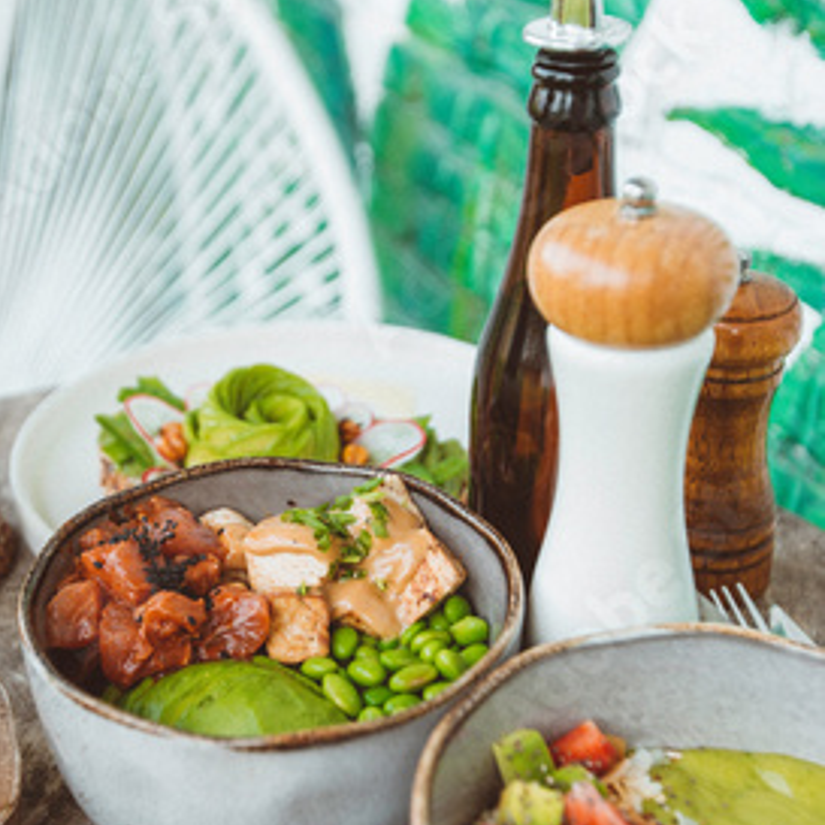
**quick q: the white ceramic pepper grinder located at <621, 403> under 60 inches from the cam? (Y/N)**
Y

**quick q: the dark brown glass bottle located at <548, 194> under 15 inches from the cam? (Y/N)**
N

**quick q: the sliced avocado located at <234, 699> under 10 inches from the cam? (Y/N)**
N

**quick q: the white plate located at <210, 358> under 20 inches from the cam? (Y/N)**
N

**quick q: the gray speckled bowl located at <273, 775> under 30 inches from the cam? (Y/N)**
Y

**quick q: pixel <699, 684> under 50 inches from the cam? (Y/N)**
Y

